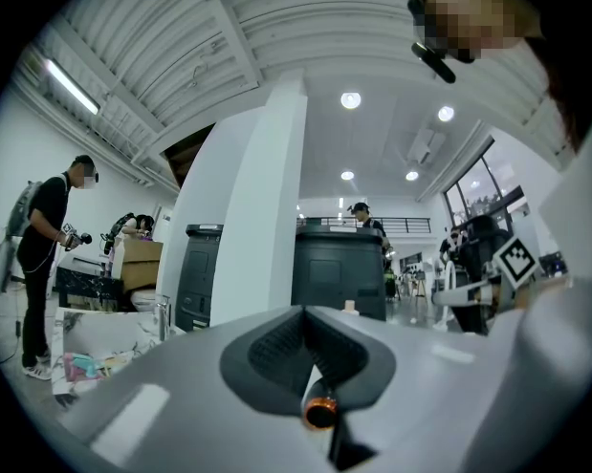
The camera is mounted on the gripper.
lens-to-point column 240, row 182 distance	55 cm
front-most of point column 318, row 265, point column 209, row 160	Point column 318, row 265
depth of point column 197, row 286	74 cm
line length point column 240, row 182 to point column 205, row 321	77 cm
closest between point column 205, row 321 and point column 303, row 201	Point column 205, row 321
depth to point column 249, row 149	60 cm
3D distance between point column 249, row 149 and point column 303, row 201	658 cm
